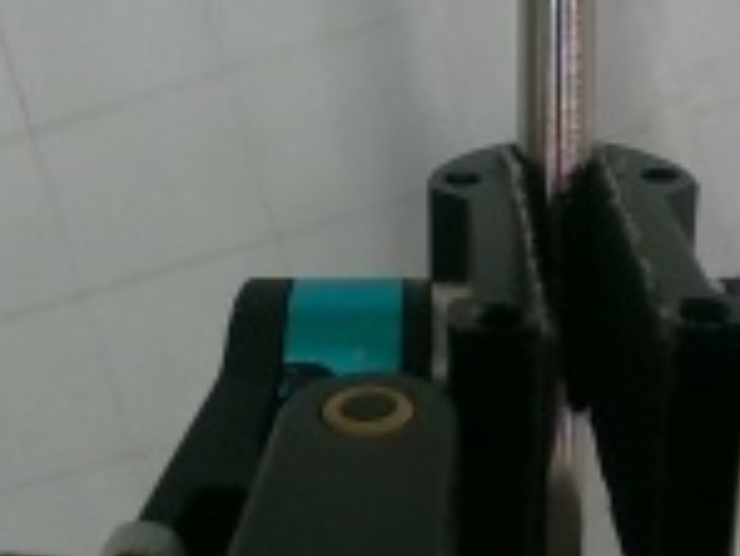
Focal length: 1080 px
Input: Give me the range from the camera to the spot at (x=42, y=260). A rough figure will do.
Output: 5 inches.
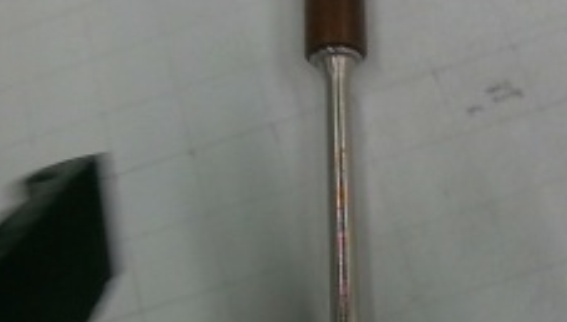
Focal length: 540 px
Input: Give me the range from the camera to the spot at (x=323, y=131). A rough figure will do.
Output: 6 inches.
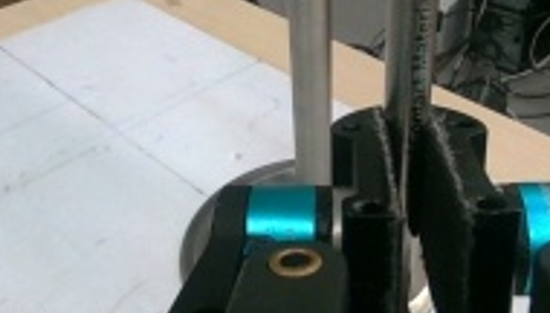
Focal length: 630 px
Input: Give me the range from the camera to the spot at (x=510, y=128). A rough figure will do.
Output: 17 inches.
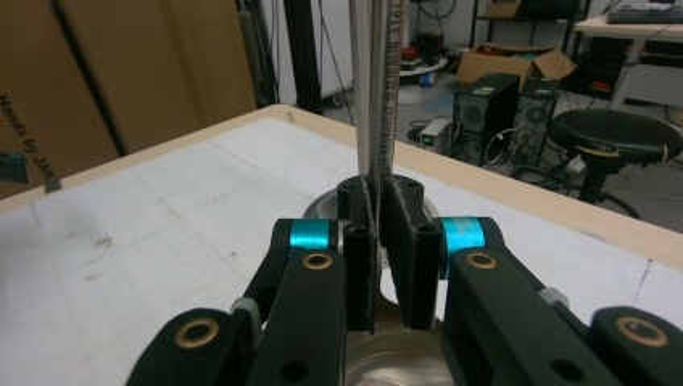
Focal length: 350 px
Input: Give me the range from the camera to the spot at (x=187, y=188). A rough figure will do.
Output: 18 inches.
